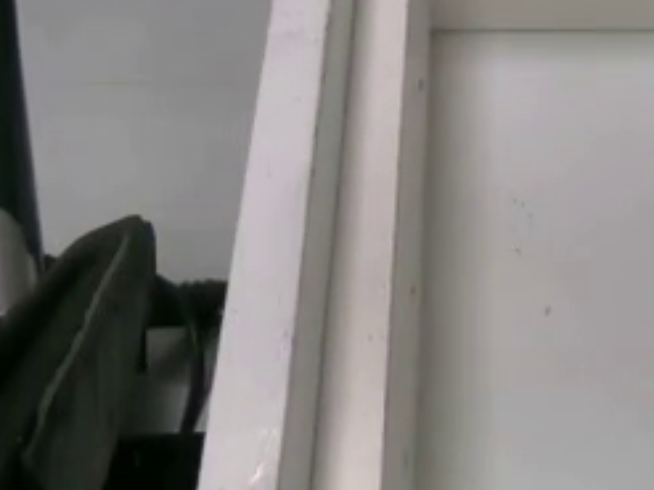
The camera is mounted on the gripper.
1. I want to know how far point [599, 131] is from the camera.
About 40.8 centimeters
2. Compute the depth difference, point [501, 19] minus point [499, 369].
About 7.9 centimeters
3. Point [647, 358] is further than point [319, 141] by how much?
About 10.3 centimeters
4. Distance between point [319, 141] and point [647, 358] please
About 18.6 centimeters
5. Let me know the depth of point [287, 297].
About 21.8 centimeters
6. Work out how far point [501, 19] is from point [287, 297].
About 27.5 centimeters
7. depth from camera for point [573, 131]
About 41.1 centimeters
